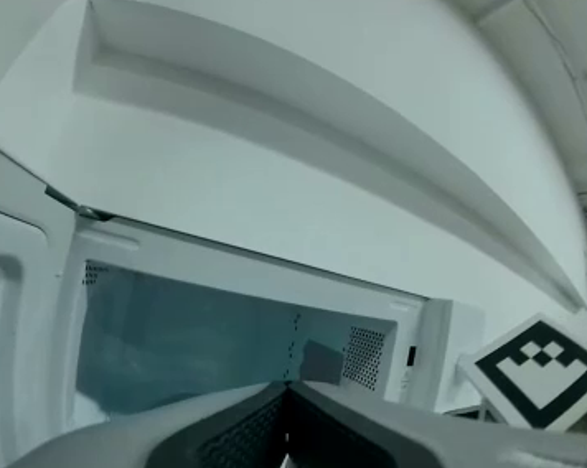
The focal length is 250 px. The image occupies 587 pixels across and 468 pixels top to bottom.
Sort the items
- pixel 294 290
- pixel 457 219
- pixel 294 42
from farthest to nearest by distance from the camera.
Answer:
pixel 457 219 → pixel 294 42 → pixel 294 290

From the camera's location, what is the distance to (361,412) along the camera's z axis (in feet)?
0.232

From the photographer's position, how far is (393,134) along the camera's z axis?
26.38 inches

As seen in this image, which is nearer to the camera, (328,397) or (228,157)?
(328,397)

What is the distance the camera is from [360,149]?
72.9 cm

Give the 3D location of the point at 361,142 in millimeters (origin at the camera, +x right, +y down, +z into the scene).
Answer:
(208, -283, 737)

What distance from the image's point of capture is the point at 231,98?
582 millimetres

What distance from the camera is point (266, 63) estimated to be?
52.0 centimetres

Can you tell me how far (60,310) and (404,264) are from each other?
0.791 m

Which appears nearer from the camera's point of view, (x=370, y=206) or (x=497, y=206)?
(x=370, y=206)

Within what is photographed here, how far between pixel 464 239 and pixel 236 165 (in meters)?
0.922

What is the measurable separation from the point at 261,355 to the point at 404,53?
3.111ft

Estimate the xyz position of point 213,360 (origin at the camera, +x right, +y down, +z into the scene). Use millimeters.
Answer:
(-140, 218, 387)

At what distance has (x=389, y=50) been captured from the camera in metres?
0.649

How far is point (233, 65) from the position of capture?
532 mm

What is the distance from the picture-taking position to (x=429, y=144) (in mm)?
666

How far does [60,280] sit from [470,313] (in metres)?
0.380

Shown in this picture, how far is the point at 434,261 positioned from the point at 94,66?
1.143 m

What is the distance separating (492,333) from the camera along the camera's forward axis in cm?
95.3

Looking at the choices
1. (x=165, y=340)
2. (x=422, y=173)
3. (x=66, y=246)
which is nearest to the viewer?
(x=66, y=246)

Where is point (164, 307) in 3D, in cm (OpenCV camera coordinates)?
(-21.5, 11.8, 37.1)

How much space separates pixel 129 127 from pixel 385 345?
61.9cm

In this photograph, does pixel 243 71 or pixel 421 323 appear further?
pixel 243 71
